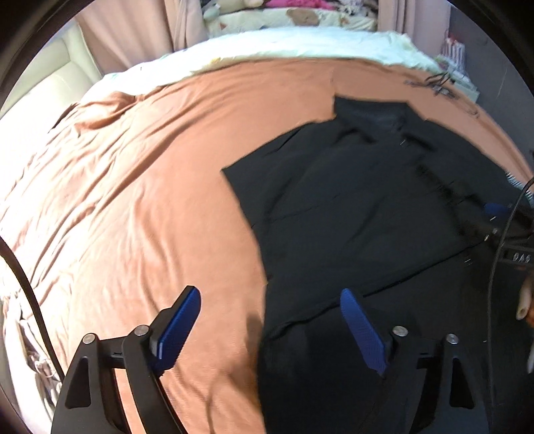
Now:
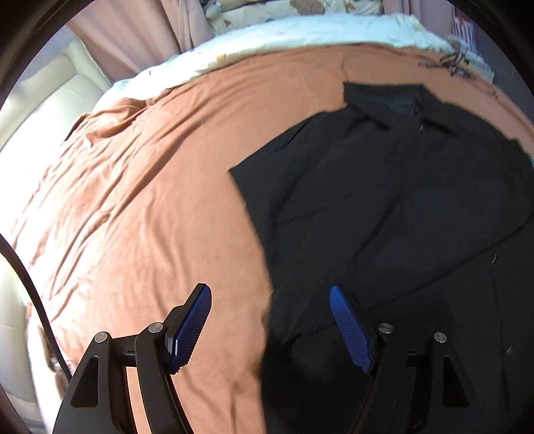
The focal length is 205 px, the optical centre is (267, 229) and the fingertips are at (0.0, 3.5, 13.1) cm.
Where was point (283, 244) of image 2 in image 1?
[276, 239]
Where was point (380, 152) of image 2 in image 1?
[364, 161]
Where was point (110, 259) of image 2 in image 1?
[95, 252]
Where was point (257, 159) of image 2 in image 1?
[249, 161]
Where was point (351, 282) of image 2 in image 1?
[338, 275]
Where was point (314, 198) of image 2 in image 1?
[304, 198]
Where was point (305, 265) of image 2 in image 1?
[296, 259]
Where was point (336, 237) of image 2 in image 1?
[324, 233]
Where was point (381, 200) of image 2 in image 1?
[365, 202]
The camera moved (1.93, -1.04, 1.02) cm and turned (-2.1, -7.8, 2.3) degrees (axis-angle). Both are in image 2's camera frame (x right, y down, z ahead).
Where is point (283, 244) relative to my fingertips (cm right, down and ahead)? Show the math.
Same point in image 1: (276, 239)
Lens distortion: small
With the camera's turn undone = (276, 239) rotated by (2.1, 7.8, -2.3) degrees = (305, 231)
Disparity in x = 305 - 283 = 22 px
Pixels from centre = 305 - 267 = 38 px
Depth = (focal length * move right - pixels from centre * move ahead) / disparity = (205 * 1.93 - 38 * 1.02) / 22 = (395.65 - 38.76) / 22 = 356.89 / 22 = 16.2 cm
Right of the camera = (x - centre x) * depth / focal length = (283 - 267) * 16.2 / 205 = 1.3 cm
Down from the camera = (y - centre y) * depth / focal length = (244 - 229) * 16.2 / 205 = 1.2 cm
From the fingertips = (right, down, depth) - fingertips = (1.3, 1.2, 16.2) - (0.0, 3.5, 13.1) = (1.3, -2.3, 3.1) cm
If I closed now, would that point be between the fingertips? no
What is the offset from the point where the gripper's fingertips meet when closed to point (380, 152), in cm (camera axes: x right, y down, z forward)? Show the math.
Same point in image 1: (364, 161)
Lens distortion: too large to triangulate
Depth by eye ~ 17.6 cm
Right of the camera ~ 11.5 cm
Down from the camera ~ -7.9 cm
From the fingertips = (right, down, depth) - fingertips = (11.5, -7.9, 17.6) - (0.0, 3.5, 13.1) = (11.5, -11.4, 4.5) cm
If I closed now, would that point be between the fingertips? no
